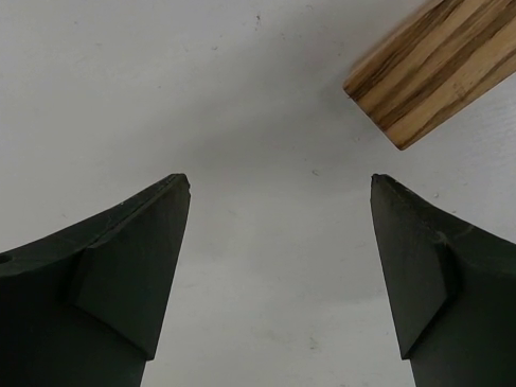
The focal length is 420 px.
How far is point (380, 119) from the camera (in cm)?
13.4
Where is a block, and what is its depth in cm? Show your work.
Location: (495, 18)
Opposite edges: (421, 8), (487, 90)
Apparent size = √((487 - 421)² + (90 - 8)²) = 105 px
Physical size ≈ 3.0 cm
Depth = focal length · physical size / apparent size = 420 · 3.0 / 105 = 12.0 cm
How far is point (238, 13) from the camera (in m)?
0.160
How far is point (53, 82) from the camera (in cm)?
19.7
